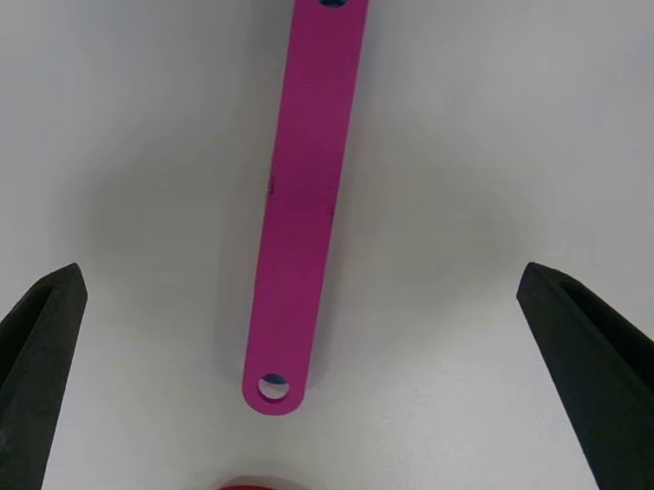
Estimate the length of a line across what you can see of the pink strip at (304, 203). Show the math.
Real size: about 1.9 cm
Edges: (266, 198), (334, 208)
Size in pixels = sqrt((334 - 266)^2 + (208 - 198)^2) = 69 px
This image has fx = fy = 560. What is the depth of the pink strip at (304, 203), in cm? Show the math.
Distance = focal length * real size / size in pixels = 560 * 1.9 / 69 = 15.4 cm
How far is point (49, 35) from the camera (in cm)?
17.0
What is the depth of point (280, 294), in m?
0.164
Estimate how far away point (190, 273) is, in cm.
18.0
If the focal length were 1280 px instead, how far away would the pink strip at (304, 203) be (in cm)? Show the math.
Distance = focal length * real size / size in pixels = 1280 * 1.9 / 69 = 35.2 cm
